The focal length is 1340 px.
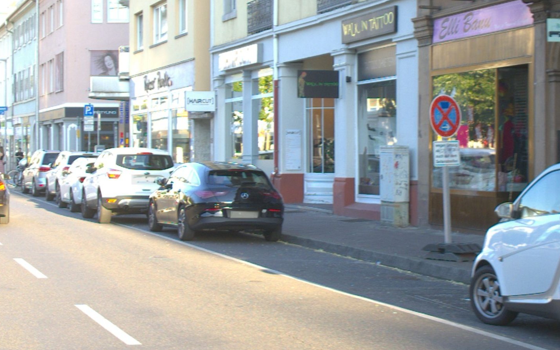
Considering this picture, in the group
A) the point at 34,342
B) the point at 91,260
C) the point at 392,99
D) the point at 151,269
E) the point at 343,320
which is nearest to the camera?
the point at 34,342

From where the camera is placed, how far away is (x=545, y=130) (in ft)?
66.8

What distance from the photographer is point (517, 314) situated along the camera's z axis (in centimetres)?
1237

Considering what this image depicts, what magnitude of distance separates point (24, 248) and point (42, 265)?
10.4ft

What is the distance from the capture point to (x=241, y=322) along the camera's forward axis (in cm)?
1269

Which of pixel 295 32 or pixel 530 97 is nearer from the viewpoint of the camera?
pixel 530 97

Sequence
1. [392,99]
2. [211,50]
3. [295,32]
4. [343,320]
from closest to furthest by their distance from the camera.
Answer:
[343,320] < [392,99] < [295,32] < [211,50]

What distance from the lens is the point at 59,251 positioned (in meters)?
20.5

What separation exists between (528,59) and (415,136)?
5.02 metres

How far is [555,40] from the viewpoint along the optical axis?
65.9ft

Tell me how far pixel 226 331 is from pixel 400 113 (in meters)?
19.4

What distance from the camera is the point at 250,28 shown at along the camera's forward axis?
3733 centimetres

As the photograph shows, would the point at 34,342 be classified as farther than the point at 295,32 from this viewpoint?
No

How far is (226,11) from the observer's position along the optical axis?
1570 inches

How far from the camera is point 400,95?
101ft

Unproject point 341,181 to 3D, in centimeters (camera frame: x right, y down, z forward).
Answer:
(151, 16, 3295)

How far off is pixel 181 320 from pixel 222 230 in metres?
11.4

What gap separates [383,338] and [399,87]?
19.6m

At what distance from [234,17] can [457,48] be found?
16220 millimetres

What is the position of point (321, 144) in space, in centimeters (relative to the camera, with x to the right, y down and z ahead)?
(105, -76, 3353)

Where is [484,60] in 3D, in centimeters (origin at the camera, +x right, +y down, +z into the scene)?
(345, -192, 2262)

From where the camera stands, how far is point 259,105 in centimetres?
3679
